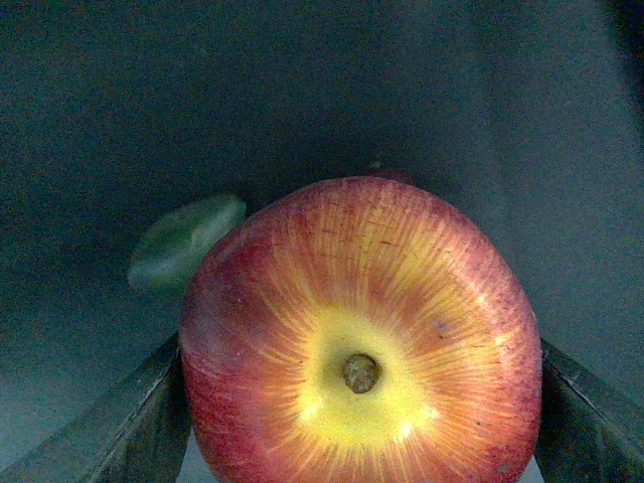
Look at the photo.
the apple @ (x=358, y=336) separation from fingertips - 0.03 metres.
